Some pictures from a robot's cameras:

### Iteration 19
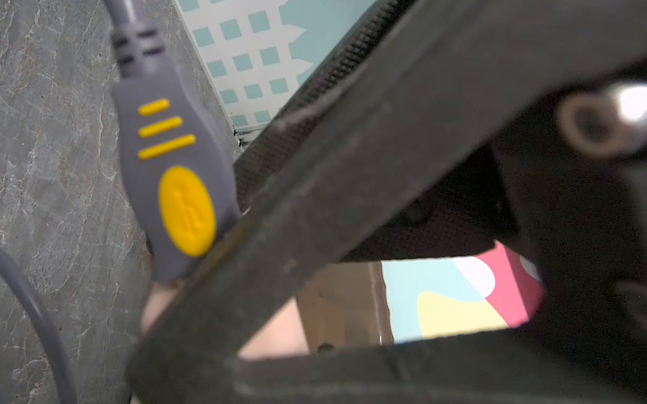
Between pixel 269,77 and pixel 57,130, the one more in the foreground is pixel 57,130.
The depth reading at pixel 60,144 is 24.1 centimeters.
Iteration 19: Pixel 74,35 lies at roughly 26.0 centimeters from the camera.

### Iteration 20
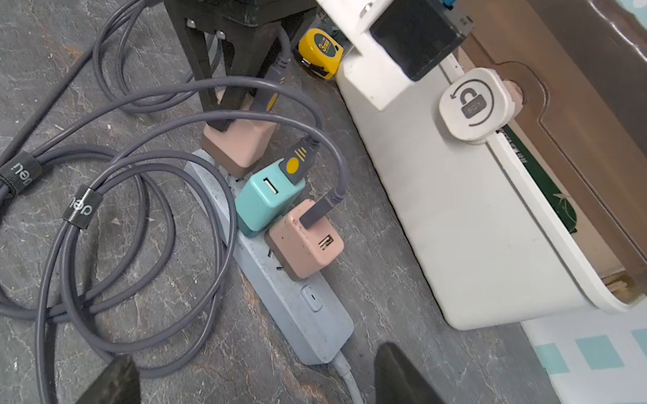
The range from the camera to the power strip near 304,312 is 26.6 centimeters.
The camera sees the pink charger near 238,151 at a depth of 23.4 centimeters.
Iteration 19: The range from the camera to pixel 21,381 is 20.1 centimeters.
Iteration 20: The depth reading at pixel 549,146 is 30.3 centimeters.
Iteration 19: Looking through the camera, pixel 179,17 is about 44.6 centimeters away.
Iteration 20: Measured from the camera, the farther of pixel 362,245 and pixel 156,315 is pixel 362,245.
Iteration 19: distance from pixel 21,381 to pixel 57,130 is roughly 16.4 centimeters
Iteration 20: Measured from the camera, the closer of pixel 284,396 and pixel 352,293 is pixel 284,396.
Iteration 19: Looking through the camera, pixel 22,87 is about 21.1 centimeters away.
